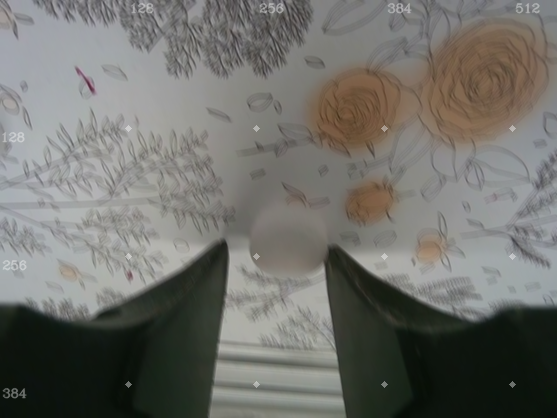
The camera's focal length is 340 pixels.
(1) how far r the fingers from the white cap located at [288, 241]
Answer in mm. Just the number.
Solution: 12
